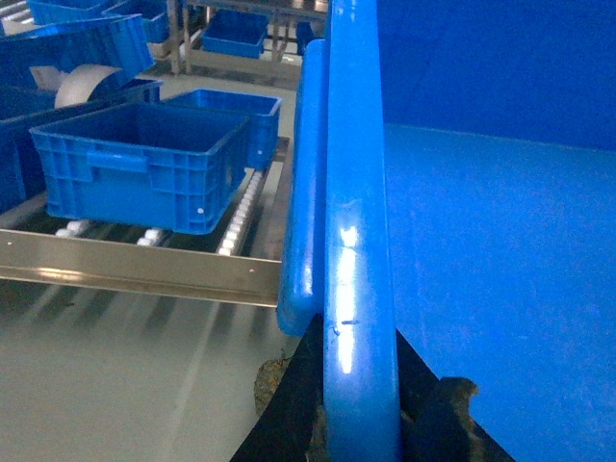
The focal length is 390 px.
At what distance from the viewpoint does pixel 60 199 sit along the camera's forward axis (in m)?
0.692

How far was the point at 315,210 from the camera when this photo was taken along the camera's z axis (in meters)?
0.101

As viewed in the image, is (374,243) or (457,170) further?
(457,170)

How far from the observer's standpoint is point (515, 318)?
253 millimetres

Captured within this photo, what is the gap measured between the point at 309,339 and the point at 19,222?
30.85 inches

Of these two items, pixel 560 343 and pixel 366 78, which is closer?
pixel 366 78

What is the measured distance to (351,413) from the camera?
0.070 m

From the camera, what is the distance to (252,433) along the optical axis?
0.207 ft

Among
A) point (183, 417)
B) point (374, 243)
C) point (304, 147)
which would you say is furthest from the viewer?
point (183, 417)

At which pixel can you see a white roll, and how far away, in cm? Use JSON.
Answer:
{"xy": [82, 87], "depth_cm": 92.0}

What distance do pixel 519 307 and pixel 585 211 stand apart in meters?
0.108

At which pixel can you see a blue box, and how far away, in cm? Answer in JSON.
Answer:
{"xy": [145, 164], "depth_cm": 66.4}

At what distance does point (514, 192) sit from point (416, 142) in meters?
0.084

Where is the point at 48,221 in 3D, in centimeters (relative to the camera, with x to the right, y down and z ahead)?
(-51.5, -3.5, 74.1)

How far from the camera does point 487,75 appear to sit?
269 millimetres

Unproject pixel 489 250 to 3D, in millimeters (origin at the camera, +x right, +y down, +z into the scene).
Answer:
(122, 8, 273)

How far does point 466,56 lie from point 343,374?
250mm

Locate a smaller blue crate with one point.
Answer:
(232, 107)

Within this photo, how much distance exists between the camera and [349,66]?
11.5cm

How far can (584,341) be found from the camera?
25.3cm
